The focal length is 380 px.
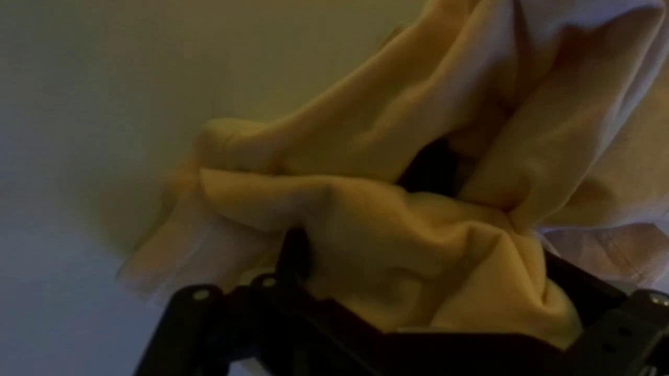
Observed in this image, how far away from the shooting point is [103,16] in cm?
16.2

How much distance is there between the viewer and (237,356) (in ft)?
0.374

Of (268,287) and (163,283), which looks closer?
(268,287)

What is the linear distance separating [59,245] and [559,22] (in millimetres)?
219

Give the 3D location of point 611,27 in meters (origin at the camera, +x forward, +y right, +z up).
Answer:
(0.120, 0.086, 0.051)

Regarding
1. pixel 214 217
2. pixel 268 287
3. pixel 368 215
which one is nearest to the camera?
pixel 268 287

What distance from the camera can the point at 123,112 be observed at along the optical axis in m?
0.166

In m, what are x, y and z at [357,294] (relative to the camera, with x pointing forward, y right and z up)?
(0.147, 0.008, -0.040)

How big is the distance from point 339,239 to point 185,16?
0.112 meters

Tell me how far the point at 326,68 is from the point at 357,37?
0.018 meters

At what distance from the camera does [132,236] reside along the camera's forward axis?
0.568 feet

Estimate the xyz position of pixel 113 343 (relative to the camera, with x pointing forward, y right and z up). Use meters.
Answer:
(0.181, -0.105, -0.073)

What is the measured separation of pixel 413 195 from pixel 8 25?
0.611 feet

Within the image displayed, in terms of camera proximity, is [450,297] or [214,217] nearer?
[450,297]

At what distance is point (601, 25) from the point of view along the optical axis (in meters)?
0.121

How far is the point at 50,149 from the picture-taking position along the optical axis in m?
0.171

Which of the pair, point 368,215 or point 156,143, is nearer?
point 368,215

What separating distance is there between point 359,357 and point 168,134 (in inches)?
5.13

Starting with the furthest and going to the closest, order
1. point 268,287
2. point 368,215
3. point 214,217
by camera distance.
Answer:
point 214,217 > point 368,215 > point 268,287

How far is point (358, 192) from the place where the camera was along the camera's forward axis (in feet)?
0.446

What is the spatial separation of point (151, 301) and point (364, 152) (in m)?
0.117

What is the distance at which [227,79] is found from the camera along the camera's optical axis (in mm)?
161

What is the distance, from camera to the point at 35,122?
17.0cm
